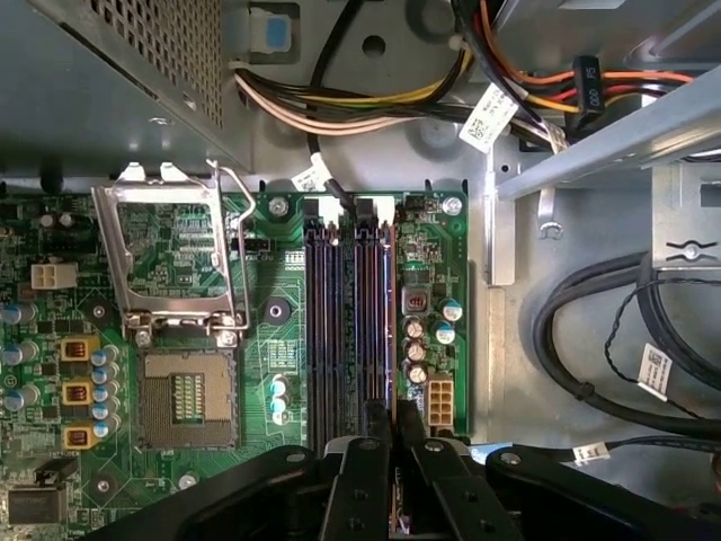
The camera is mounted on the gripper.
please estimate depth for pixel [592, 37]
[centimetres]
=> 14.9 centimetres, roughly.
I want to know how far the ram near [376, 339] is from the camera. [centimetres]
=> That's 18.0 centimetres.
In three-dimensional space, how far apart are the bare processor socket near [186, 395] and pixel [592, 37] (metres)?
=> Approximately 0.203 metres.
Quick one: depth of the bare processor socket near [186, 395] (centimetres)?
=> Its depth is about 18.6 centimetres.
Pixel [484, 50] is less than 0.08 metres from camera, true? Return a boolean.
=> false
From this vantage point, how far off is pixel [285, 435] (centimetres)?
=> I'd estimate 18.9 centimetres.
